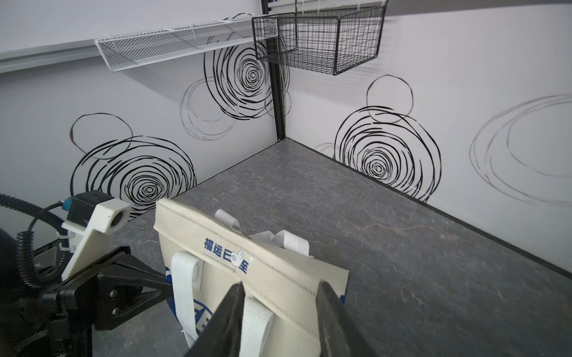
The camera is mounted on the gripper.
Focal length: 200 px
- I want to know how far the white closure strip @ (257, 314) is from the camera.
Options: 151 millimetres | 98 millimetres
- 151 millimetres
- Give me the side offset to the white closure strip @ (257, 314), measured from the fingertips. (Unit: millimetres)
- left: 18 millimetres
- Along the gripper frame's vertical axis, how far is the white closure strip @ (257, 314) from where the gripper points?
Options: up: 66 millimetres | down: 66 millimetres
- down: 66 millimetres
